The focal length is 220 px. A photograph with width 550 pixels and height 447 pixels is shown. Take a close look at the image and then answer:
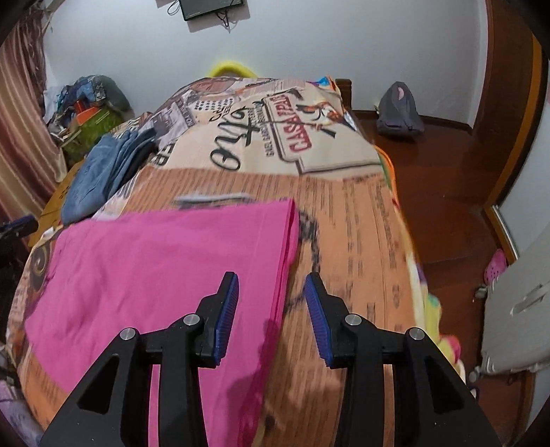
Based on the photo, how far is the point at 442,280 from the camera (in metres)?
0.649

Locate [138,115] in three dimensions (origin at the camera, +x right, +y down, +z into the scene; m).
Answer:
(-1.121, -0.901, 1.371)

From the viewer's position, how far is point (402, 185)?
0.972 metres

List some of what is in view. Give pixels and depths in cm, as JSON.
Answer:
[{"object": "bag", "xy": [399, 110], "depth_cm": 106.5}]

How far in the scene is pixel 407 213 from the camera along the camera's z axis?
87.0 centimetres

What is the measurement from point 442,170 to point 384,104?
0.583 meters

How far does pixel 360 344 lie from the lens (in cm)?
5.7

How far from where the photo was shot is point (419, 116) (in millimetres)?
1089

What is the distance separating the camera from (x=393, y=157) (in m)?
1.109

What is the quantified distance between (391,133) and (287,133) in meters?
1.163

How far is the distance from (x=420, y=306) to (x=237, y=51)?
154.7cm

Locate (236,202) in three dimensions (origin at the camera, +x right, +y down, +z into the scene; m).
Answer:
(-0.051, -0.029, 0.285)

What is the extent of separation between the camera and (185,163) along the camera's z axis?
0.331 m

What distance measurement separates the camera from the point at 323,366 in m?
0.149

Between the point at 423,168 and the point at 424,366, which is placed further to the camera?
the point at 423,168

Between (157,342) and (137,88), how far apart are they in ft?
6.121

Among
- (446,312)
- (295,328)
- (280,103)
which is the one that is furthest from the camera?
(446,312)
